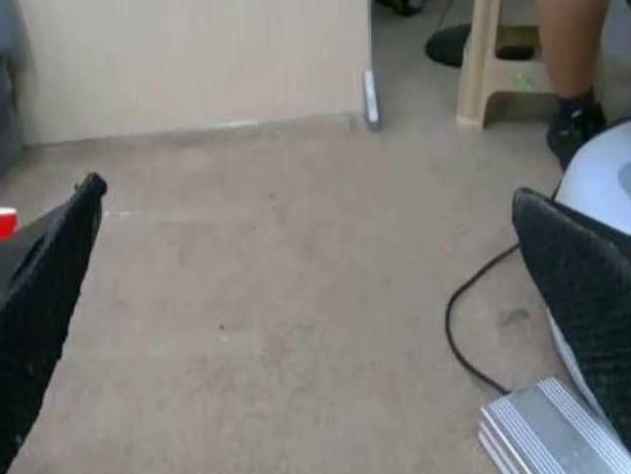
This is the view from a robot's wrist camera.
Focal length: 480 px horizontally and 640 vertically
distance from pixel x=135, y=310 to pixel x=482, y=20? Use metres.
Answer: approx 1.064 m
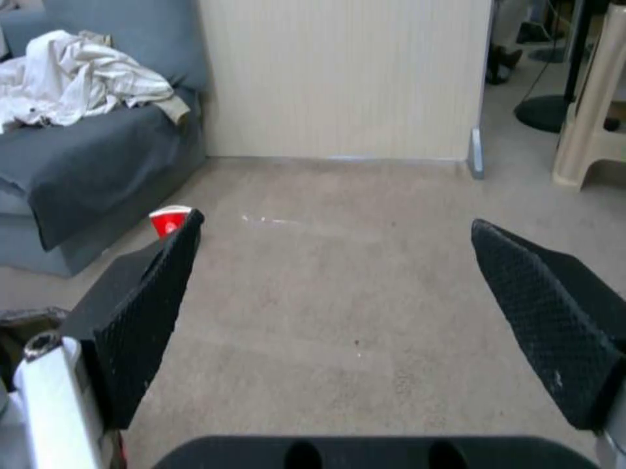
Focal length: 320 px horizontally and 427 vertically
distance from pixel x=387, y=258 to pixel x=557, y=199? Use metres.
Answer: approx 0.611 m
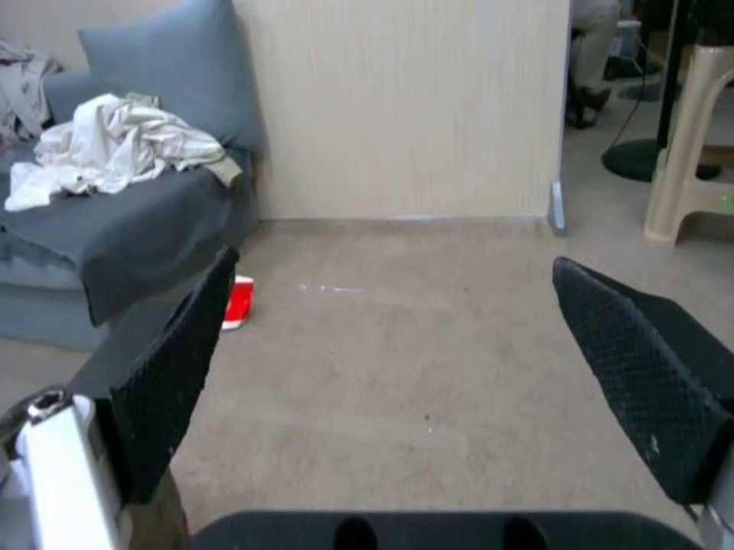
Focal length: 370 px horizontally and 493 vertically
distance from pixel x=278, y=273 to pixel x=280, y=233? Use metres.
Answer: approx 0.274 m
